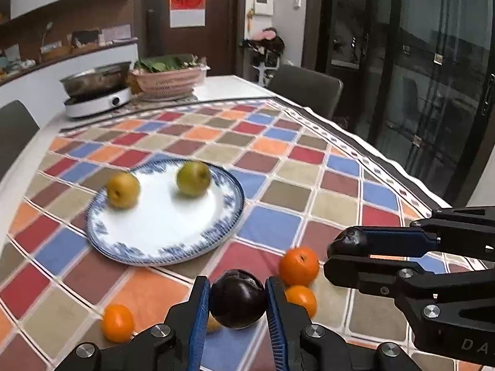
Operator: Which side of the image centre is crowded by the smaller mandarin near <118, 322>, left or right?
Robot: left
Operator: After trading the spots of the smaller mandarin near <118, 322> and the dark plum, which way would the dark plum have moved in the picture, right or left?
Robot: left
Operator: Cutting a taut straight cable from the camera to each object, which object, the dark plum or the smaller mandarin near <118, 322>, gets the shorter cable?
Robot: the dark plum
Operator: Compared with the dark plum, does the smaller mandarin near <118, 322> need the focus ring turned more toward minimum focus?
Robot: no
